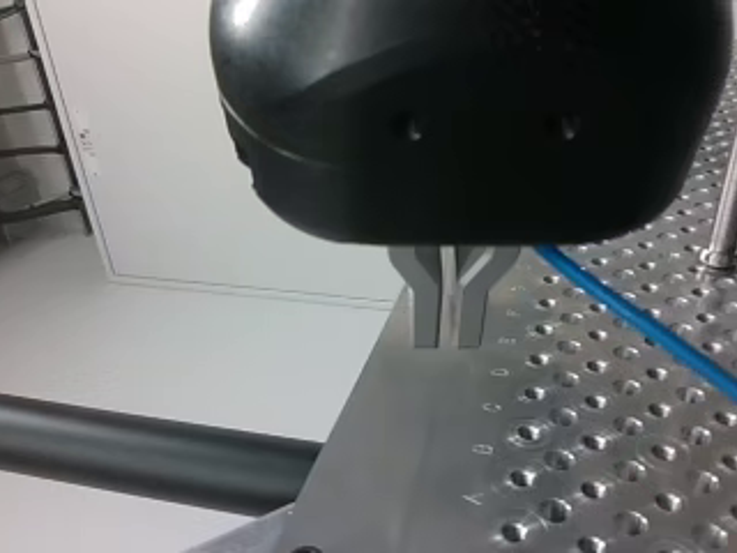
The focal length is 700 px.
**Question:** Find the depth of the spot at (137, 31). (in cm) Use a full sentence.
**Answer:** In camera coordinates, the spot at (137, 31) has a depth of 137.0 cm.

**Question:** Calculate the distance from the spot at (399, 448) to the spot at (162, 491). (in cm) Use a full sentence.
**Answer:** Measured in 3D, the distance from the spot at (399, 448) to the spot at (162, 491) is 10.1 cm.

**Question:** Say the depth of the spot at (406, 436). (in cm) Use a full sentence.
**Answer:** From where the picture was taken, the spot at (406, 436) is about 22.1 cm away.

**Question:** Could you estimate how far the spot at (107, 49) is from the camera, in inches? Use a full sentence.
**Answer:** The spot at (107, 49) lies at roughly 55.4 in from the camera.

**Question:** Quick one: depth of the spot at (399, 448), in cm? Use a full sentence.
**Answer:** The spot at (399, 448) sits 21.7 cm from the camera.

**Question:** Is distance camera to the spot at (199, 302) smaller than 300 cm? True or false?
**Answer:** true

